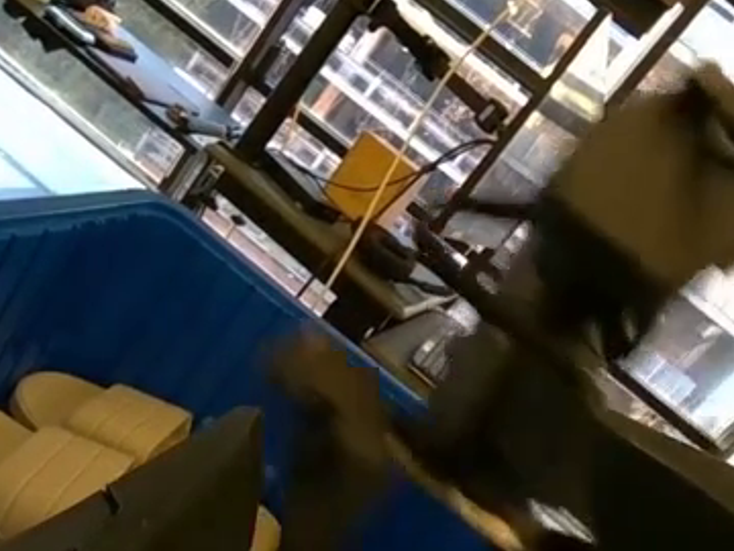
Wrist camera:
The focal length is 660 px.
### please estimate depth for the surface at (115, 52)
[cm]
211.5 cm

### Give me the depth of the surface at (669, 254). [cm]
21.1 cm

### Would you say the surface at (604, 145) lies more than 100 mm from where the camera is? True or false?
true

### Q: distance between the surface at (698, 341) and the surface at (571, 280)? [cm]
327.7 cm

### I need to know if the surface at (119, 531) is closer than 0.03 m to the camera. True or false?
false

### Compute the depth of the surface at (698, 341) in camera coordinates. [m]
3.136 m

